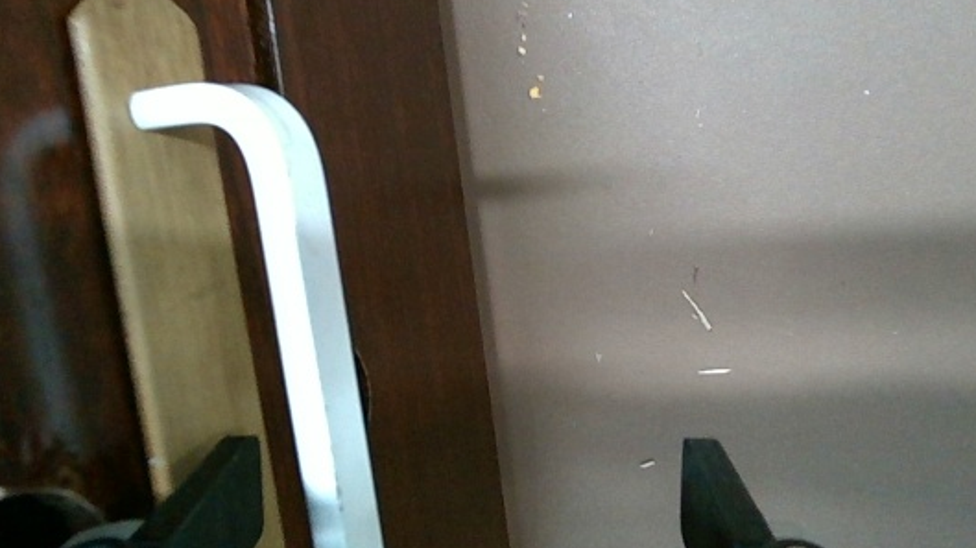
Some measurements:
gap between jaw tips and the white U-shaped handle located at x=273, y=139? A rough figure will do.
3 inches.
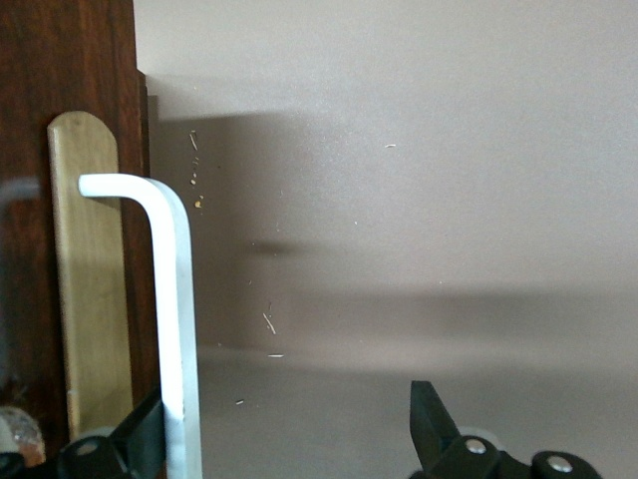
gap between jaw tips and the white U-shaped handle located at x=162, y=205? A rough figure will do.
4 inches.
